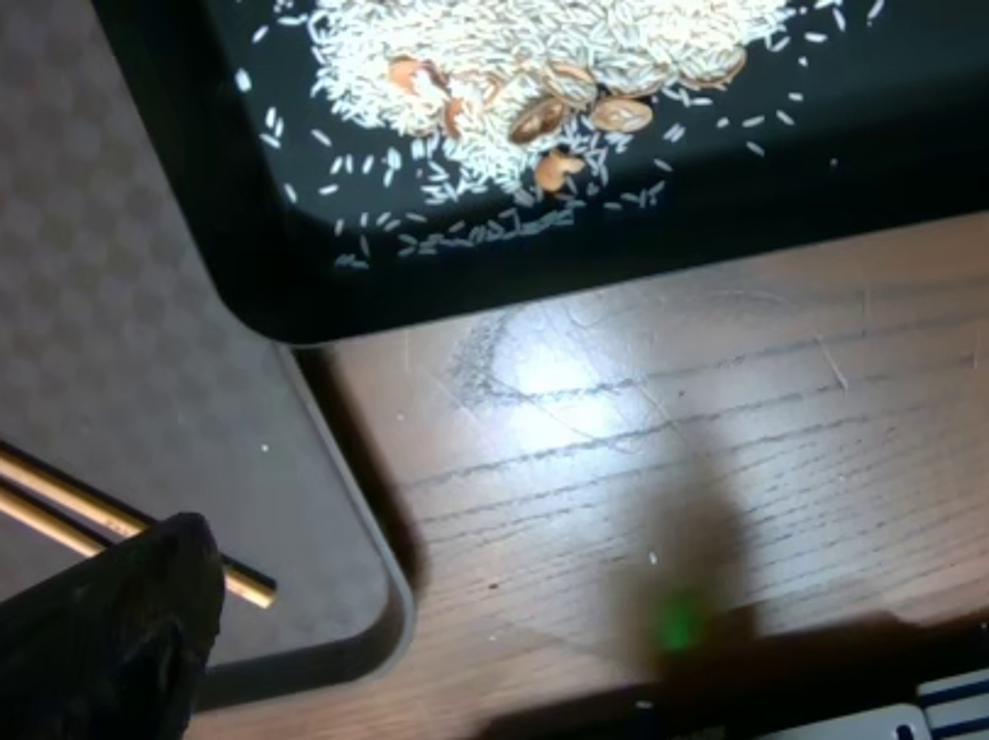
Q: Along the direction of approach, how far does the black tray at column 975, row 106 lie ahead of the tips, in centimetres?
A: 18 centimetres
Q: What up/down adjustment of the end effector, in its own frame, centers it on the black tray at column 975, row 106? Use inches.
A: up: 1 inch
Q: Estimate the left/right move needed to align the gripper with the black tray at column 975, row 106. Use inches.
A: right: 5 inches
